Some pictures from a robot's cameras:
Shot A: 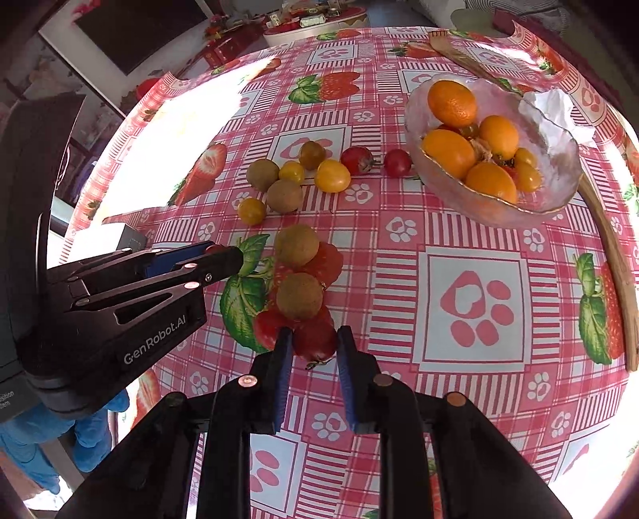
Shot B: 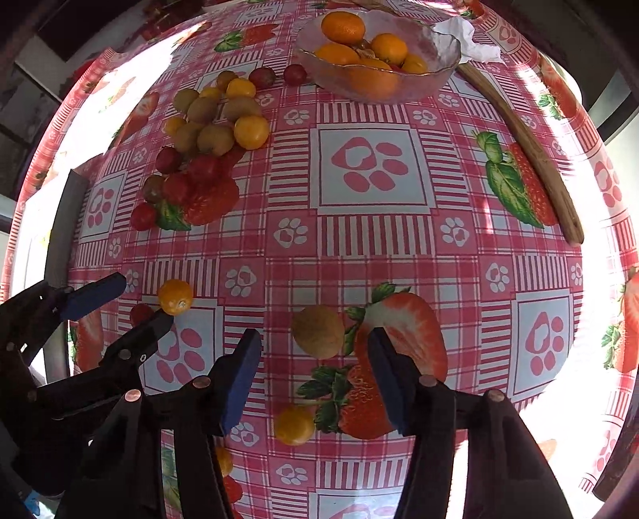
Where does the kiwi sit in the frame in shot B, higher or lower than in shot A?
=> lower
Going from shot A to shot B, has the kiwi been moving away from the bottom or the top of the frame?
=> the top
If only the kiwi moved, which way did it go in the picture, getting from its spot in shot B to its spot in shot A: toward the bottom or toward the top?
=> toward the top
